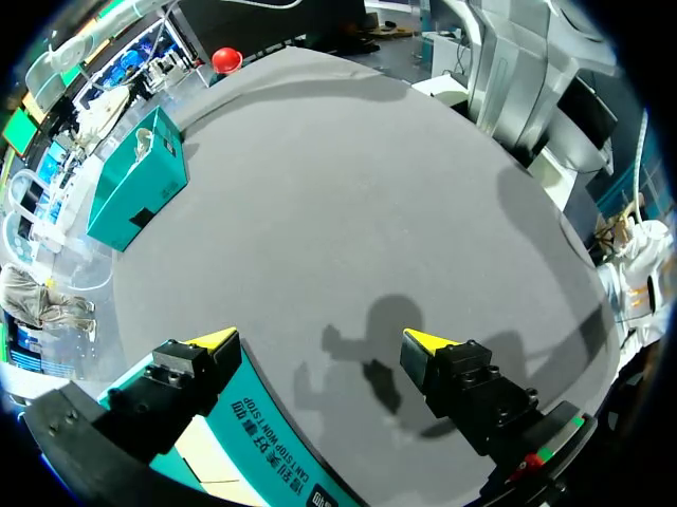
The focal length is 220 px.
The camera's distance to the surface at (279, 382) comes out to 267 mm.
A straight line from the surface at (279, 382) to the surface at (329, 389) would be 70 mm long.
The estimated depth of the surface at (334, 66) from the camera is 530 mm.
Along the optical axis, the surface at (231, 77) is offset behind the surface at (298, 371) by 404 mm.
